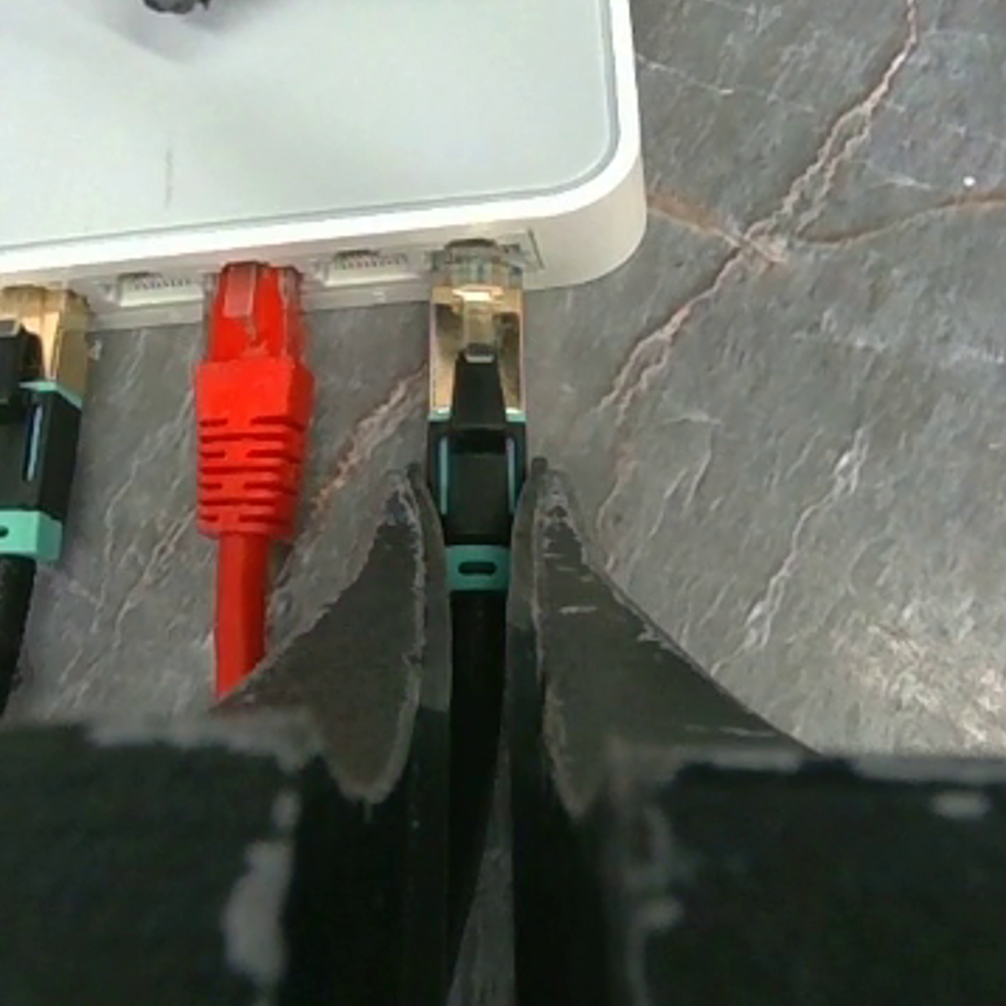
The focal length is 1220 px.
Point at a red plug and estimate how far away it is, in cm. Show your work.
Position in the image: (254, 392)
Opposite edges: (198, 480), (299, 480)
Span in pixels = 299 - 198 = 101 px
Real span ≈ 1.2 cm
Depth = focal length · real span / span in pixels = 1220 · 1.2 / 101 = 14.5 cm
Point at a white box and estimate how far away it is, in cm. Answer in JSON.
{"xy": [377, 110], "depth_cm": 15.0}
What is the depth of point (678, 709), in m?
0.080
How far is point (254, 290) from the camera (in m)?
0.153
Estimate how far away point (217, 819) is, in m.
0.033
